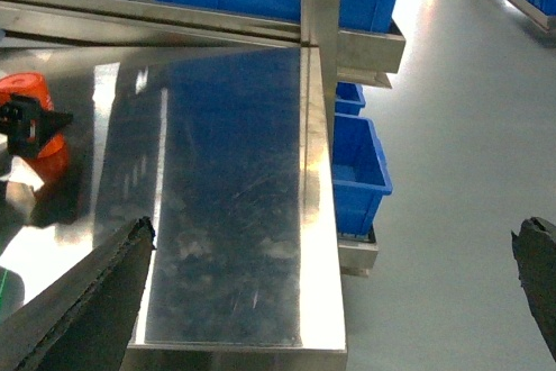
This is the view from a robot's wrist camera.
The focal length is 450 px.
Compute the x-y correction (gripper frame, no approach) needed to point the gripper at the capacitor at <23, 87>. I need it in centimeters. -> 28.4 centimeters left and 11.8 centimeters down
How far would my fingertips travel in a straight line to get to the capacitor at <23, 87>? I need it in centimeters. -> 45.0 centimeters
